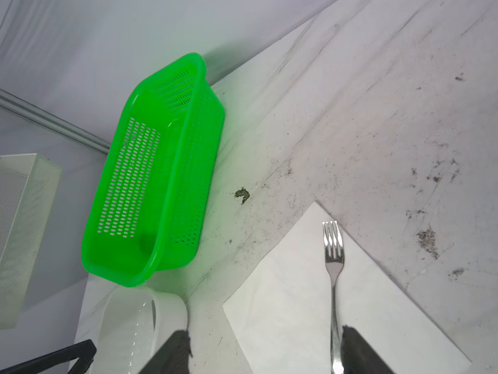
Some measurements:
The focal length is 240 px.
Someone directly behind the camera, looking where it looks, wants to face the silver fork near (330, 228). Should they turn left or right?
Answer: right
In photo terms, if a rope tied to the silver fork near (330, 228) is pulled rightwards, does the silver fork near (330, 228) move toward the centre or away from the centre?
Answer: away from the centre
